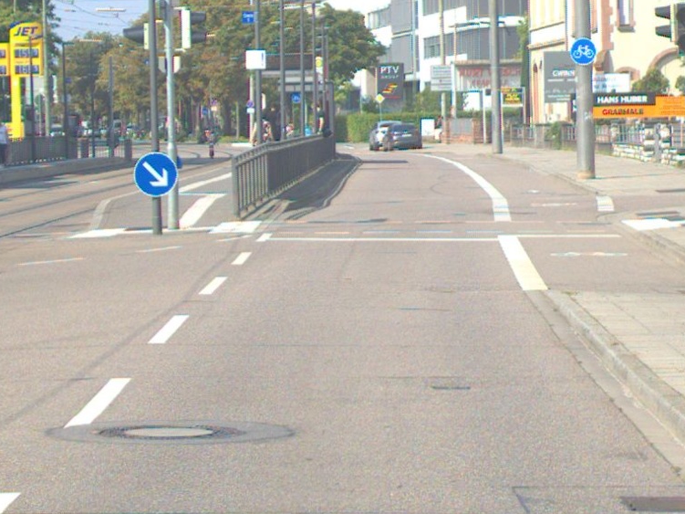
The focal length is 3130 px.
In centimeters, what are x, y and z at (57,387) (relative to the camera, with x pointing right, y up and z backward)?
(-170, -78, -1880)

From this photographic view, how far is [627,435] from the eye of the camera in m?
15.9

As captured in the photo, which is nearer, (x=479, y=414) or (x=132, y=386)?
(x=479, y=414)

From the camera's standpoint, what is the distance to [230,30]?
4462cm

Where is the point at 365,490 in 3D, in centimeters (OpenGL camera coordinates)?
(10, -100, -1352)

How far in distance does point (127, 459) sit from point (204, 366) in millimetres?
5446

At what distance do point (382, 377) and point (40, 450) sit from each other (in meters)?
4.43

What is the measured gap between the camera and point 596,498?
13498 mm

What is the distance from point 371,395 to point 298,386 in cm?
56

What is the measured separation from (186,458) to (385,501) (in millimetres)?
1757

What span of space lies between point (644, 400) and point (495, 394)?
96cm

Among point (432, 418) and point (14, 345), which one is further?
point (14, 345)

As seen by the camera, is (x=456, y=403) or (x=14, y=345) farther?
(x=14, y=345)

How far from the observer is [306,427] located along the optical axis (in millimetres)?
16190

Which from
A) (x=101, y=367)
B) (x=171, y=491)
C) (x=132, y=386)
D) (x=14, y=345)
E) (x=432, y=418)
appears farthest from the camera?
(x=14, y=345)

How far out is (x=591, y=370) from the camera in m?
20.0

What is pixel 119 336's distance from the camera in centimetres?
2304

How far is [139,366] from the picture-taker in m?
20.2

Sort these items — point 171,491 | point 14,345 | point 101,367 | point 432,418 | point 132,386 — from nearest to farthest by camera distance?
1. point 171,491
2. point 432,418
3. point 132,386
4. point 101,367
5. point 14,345

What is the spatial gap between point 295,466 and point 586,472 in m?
1.35

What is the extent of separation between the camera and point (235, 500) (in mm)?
13153

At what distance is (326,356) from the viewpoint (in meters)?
20.9

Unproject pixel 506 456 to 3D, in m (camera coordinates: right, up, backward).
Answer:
(0.79, -0.95, -15.01)
